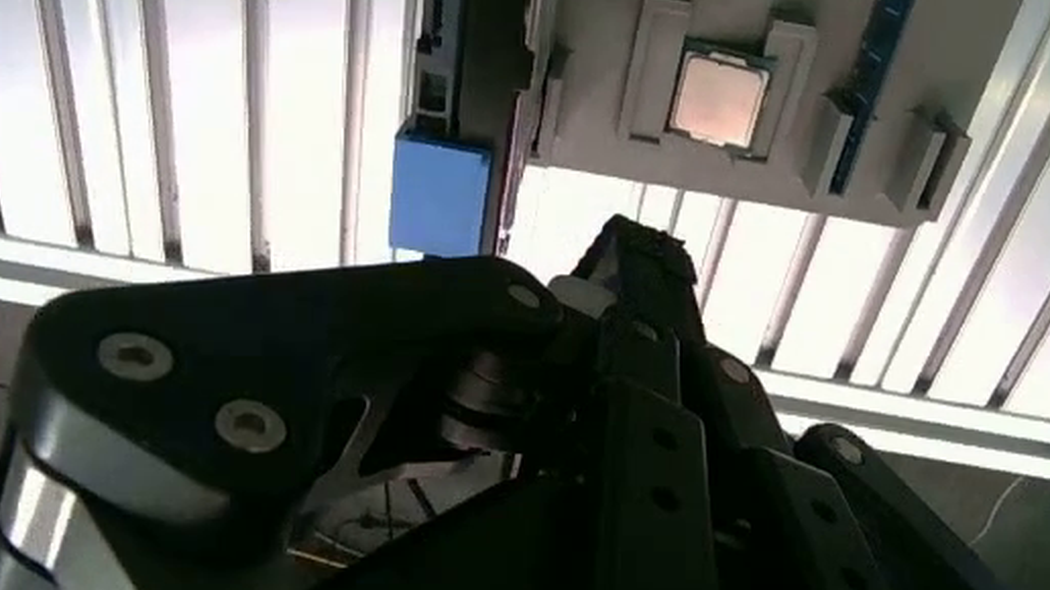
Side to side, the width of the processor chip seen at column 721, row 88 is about 3 cm.
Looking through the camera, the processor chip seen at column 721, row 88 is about 30 cm away.
